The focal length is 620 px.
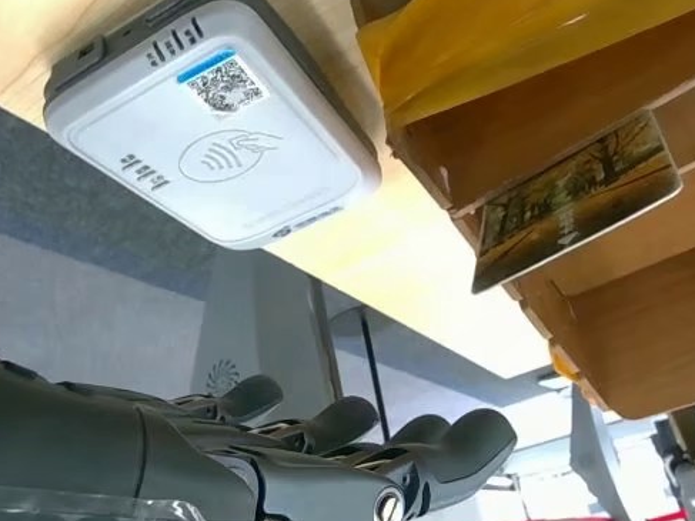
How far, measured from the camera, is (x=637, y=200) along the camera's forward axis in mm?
143

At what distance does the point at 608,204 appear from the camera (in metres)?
0.15

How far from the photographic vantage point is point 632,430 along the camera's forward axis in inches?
212.71

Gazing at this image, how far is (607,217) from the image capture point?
146 mm

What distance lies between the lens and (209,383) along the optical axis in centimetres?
125.8

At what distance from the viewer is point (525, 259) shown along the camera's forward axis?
0.16 meters

